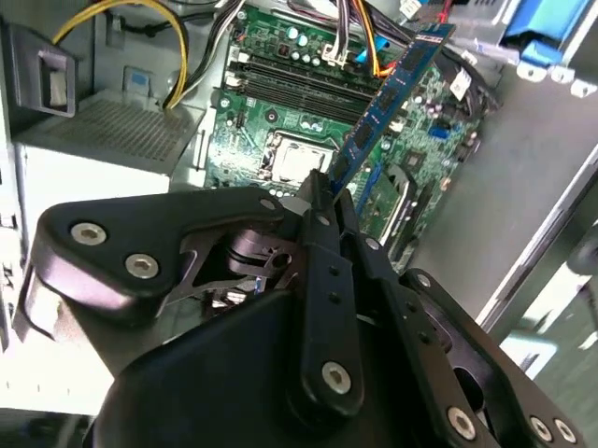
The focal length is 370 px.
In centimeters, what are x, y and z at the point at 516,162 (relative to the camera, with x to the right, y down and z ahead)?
(17.9, -4.8, 30.1)

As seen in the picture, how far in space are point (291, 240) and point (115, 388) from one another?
2.84 inches

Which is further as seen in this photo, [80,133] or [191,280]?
[80,133]

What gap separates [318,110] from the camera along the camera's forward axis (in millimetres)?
333

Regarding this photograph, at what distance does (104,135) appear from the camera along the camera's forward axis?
23.5cm

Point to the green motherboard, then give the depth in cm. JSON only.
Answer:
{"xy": [281, 112], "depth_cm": 33.8}

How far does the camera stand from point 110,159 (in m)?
0.210

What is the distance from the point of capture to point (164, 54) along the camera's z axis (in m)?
0.316

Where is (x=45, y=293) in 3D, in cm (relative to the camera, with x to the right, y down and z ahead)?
(-5.0, 1.4, 7.3)

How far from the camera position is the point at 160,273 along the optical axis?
0.074m

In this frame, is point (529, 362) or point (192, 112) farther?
point (529, 362)

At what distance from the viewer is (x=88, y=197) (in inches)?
8.44

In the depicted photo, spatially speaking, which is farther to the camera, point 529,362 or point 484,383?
point 529,362

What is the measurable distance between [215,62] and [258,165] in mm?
100

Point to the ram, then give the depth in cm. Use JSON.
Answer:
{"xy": [392, 93], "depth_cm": 15.1}

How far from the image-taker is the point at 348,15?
25.6cm

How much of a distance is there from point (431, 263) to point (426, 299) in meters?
0.296

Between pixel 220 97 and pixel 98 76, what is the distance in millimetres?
108

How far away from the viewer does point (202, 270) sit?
10.7 cm
